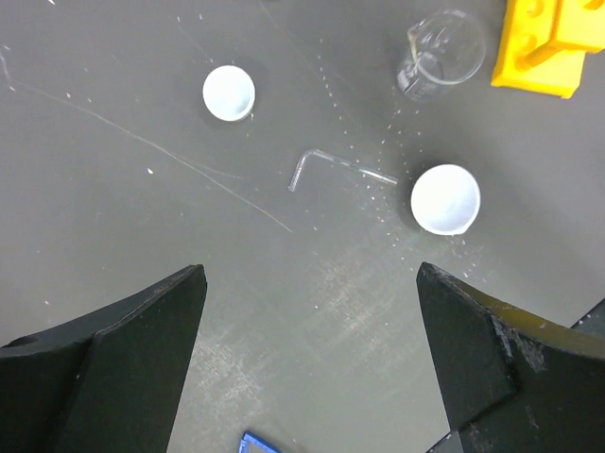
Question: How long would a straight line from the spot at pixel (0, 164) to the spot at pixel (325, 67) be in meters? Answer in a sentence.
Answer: The segment joining the spot at pixel (0, 164) and the spot at pixel (325, 67) has a length of 0.334 meters.

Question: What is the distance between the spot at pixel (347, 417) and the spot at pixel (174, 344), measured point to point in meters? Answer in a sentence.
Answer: Taking depth into account, the spot at pixel (347, 417) and the spot at pixel (174, 344) are 0.316 meters apart.

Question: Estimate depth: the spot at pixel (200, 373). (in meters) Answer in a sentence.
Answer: The camera is separated from the spot at pixel (200, 373) by 0.373 meters.

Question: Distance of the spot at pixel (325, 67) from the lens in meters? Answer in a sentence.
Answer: Relative to the camera, the spot at pixel (325, 67) sits at a depth of 0.356 meters.

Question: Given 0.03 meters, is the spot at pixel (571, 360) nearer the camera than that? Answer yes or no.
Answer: no

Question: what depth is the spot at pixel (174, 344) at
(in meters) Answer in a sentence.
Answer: The spot at pixel (174, 344) sits 0.117 meters from the camera.

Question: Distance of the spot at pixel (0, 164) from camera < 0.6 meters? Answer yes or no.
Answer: yes

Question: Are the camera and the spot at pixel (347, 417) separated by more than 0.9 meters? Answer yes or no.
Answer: no

